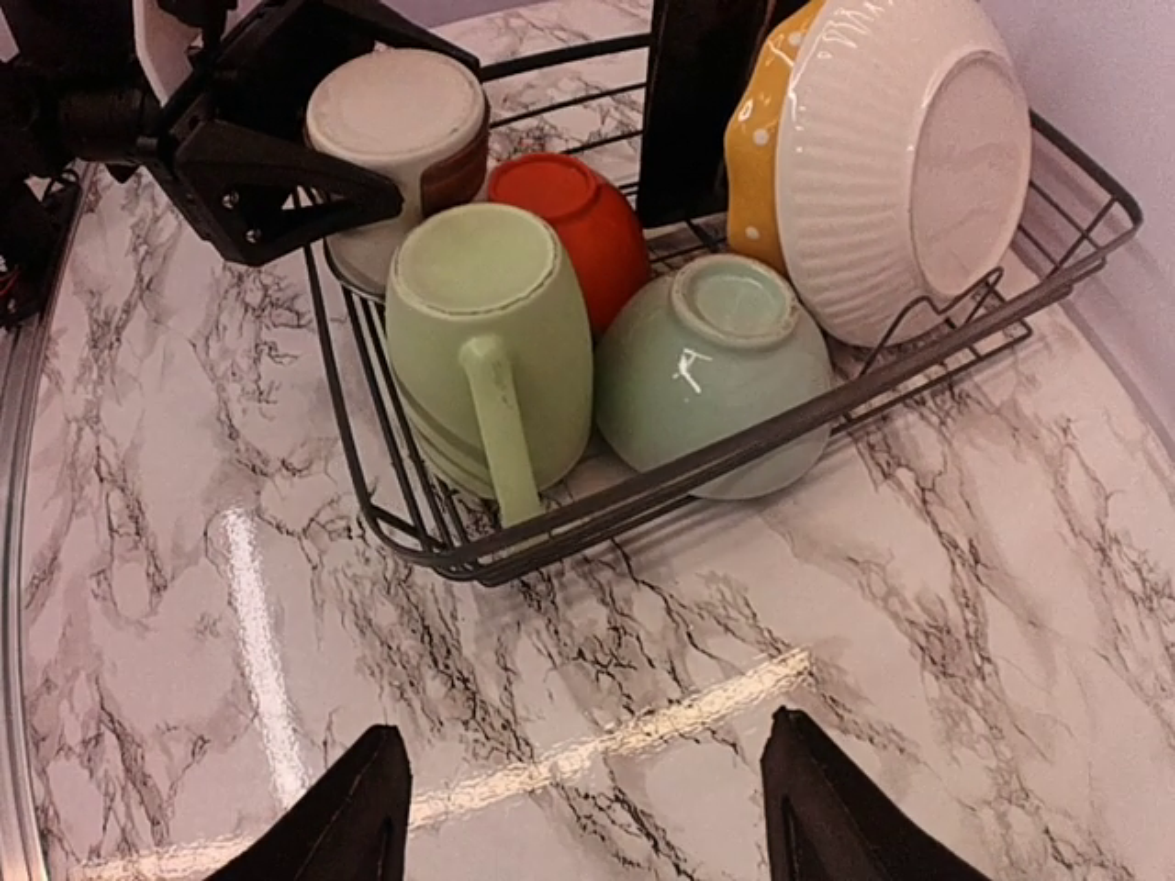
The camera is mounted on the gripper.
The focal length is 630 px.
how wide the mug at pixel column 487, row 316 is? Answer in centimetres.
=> Roughly 7.1 cm.
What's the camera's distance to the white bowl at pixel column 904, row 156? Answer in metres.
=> Roughly 0.215 m.
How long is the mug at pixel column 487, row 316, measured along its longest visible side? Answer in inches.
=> Roughly 4.4 in.
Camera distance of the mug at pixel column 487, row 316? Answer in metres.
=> Roughly 0.192 m.
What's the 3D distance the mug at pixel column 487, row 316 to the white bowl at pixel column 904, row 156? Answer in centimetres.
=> Roughly 17.9 cm.
